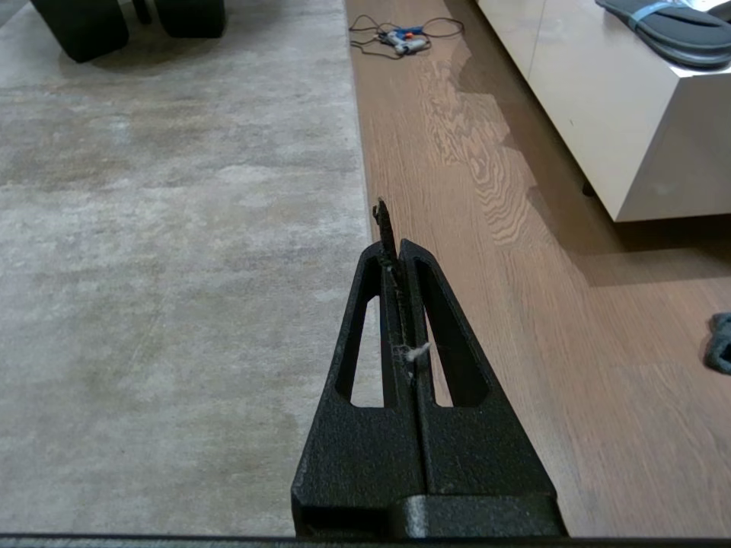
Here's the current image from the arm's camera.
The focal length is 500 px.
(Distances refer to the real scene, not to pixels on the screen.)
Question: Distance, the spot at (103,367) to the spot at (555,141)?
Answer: The Euclidean distance from the spot at (103,367) to the spot at (555,141) measures 120 centimetres.

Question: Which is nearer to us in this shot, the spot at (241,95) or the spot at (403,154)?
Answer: Between the spot at (241,95) and the spot at (403,154), the one closer to the camera is the spot at (403,154).

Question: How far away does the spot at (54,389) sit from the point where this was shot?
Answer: The camera is separated from the spot at (54,389) by 85 centimetres.

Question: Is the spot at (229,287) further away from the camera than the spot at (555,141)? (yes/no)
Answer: no

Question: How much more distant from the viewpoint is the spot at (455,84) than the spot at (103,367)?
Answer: Along the viewing axis, the spot at (455,84) lies beyond the spot at (103,367) by 67 centimetres.

